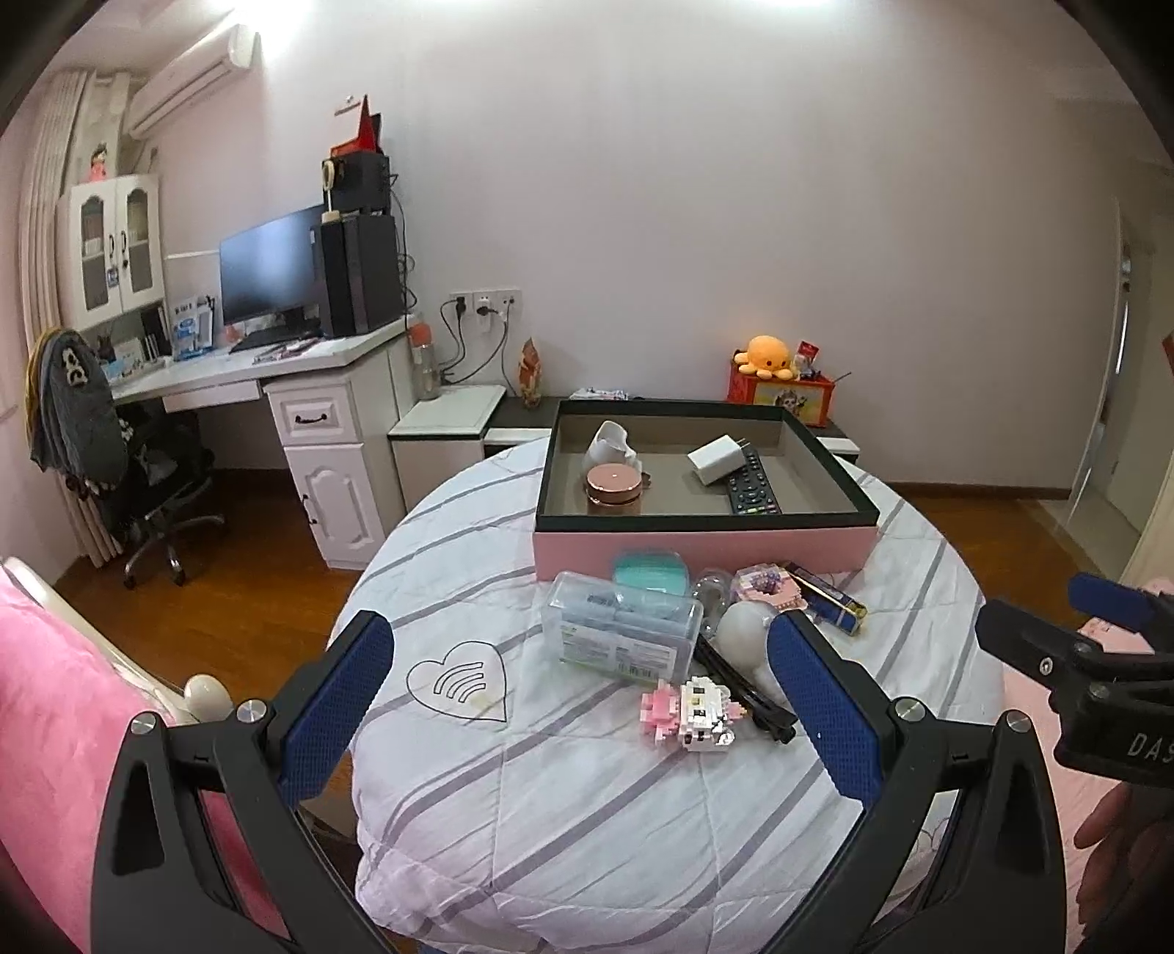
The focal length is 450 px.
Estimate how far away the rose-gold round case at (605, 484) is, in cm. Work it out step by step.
Actual span ~ 4.6 cm
Edge pixels: (585, 484), (642, 484)
Span in the image = 642 - 585 = 57 px
Depth = focal length * actual span / span in the image = 450 * 4.6 / 57 = 36.3 cm
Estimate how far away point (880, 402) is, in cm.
153.3
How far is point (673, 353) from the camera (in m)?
1.510
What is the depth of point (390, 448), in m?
1.312
